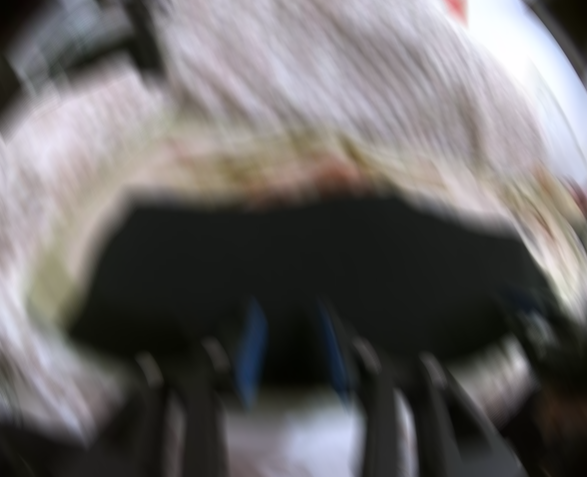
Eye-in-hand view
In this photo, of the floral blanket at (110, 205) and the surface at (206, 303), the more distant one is the floral blanket at (110, 205).
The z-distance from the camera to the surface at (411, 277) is 17.4 cm.
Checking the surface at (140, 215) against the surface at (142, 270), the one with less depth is the surface at (142, 270).
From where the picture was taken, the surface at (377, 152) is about 42.6 cm away.
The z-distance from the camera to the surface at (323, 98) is 42.8 cm.
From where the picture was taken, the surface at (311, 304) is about 14.9 cm away.
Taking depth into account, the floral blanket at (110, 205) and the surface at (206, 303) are 17.4 cm apart.
